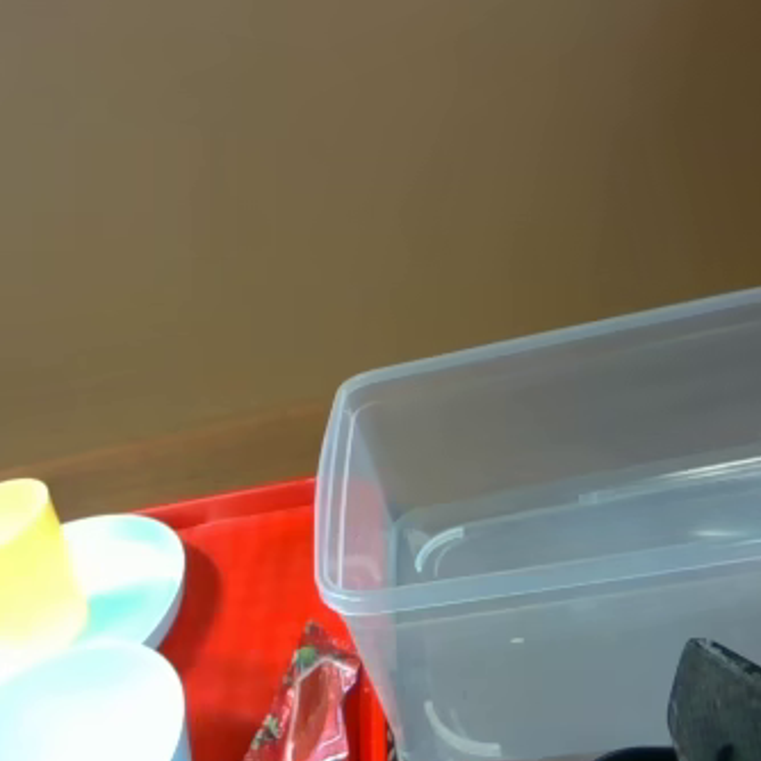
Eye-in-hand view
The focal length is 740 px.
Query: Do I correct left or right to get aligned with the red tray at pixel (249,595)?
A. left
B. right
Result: A
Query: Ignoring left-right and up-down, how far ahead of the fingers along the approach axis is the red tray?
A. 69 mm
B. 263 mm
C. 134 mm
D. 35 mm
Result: B
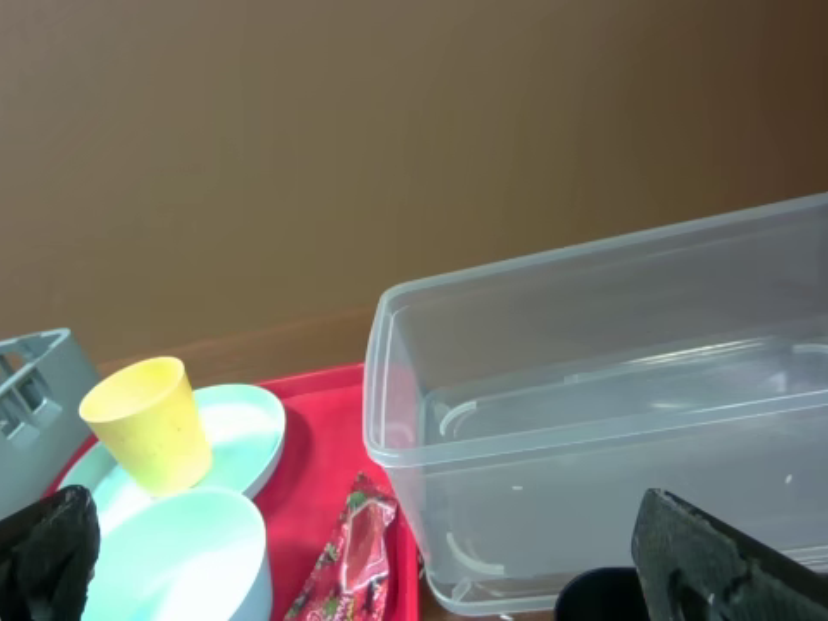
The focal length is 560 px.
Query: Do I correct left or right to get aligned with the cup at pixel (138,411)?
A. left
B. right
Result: A
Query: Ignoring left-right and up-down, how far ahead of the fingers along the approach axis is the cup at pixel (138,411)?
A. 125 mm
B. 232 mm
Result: B
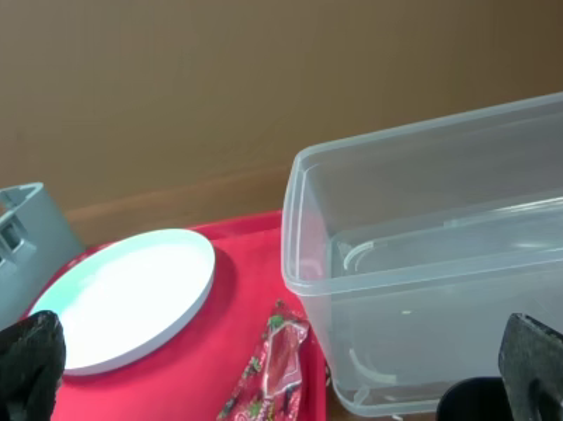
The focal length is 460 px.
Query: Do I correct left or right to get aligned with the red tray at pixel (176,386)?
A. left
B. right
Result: A
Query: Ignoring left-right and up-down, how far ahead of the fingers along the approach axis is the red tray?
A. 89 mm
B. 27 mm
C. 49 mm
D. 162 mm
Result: D
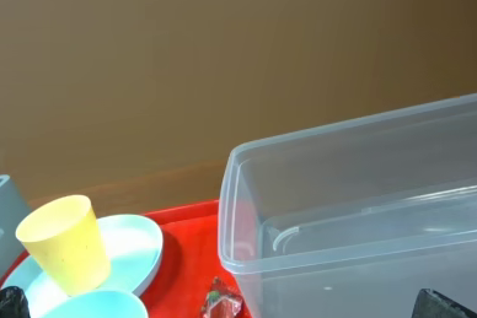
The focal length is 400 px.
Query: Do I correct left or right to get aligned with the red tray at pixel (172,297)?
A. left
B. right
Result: A
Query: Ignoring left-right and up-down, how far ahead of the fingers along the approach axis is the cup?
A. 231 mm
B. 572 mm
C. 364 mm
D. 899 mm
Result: A
